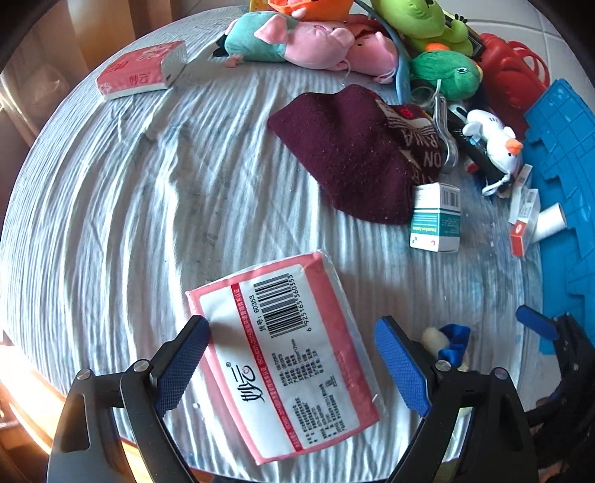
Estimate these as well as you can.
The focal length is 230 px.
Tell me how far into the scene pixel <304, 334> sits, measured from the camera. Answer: About 11.5 cm.
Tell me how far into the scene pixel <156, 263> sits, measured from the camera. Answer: About 16.1 cm.
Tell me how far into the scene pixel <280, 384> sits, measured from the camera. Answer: About 10.6 cm.
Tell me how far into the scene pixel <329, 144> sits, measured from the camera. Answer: About 17.5 cm.
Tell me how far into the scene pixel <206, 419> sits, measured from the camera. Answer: About 13.4 cm.
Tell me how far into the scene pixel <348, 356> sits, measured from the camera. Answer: About 11.5 cm.
